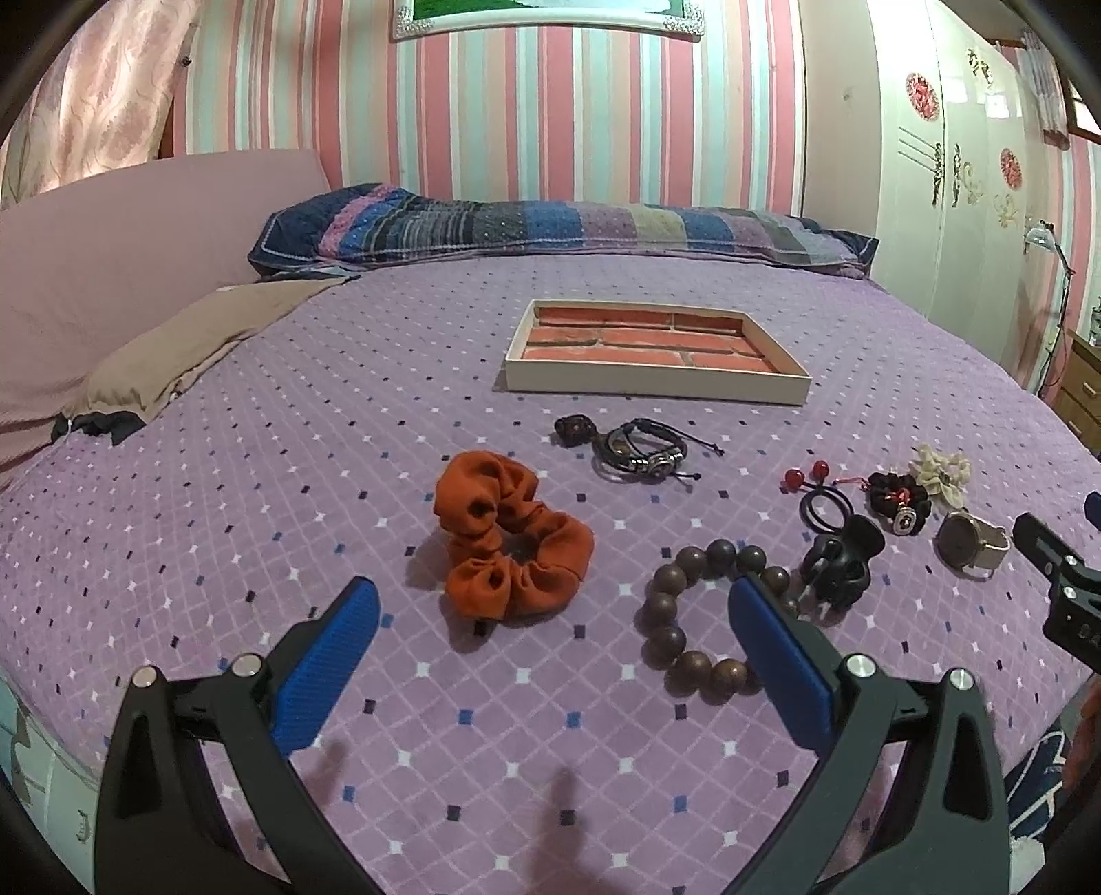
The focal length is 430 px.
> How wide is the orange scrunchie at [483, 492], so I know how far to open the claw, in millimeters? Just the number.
71
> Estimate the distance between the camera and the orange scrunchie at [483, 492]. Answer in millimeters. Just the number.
218
